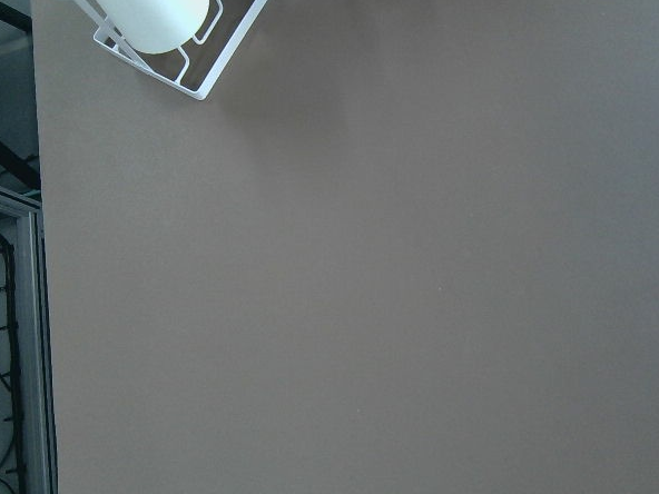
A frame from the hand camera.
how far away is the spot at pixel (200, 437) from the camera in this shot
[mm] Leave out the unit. 419
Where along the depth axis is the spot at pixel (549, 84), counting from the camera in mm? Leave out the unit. 427
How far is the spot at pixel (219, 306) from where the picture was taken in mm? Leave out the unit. 439
